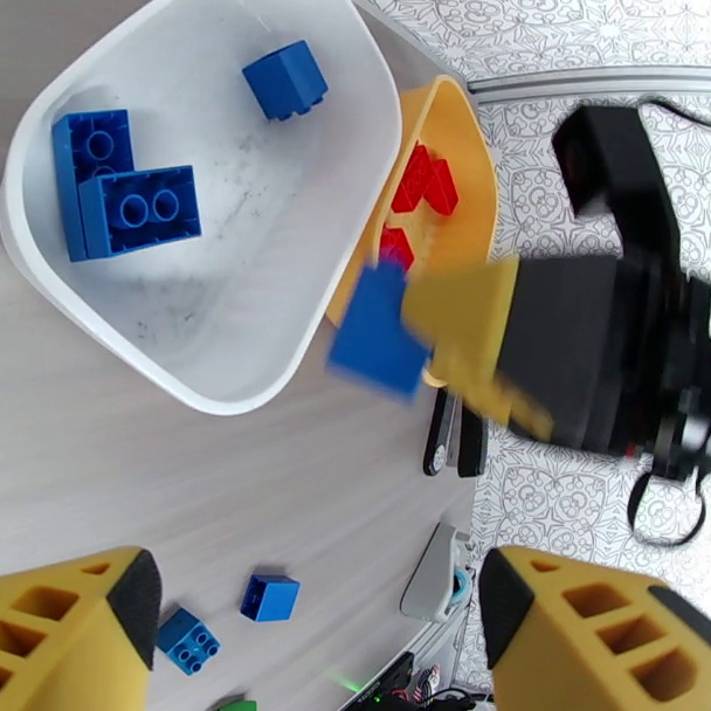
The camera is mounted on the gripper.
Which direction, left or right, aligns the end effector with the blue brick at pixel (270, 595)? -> Left
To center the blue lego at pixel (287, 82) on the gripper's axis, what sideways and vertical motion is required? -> Left by 0.012 m; up by 0.102 m
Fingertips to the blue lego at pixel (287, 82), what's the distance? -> Approx. 0.270 m
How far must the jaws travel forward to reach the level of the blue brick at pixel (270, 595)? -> Approx. 0.132 m
